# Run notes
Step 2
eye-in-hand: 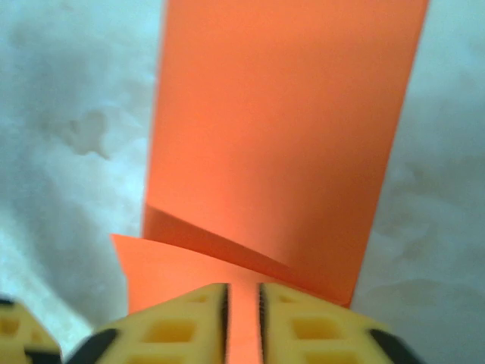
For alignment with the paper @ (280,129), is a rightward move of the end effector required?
yes

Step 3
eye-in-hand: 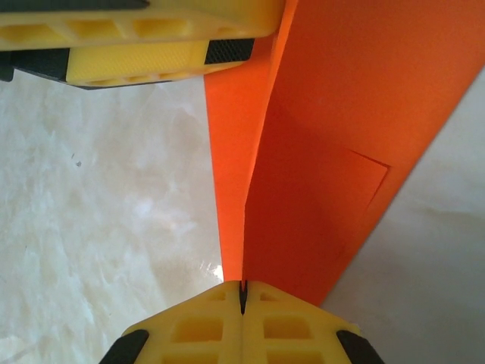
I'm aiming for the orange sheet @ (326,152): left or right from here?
right

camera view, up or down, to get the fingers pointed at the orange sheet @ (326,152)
up

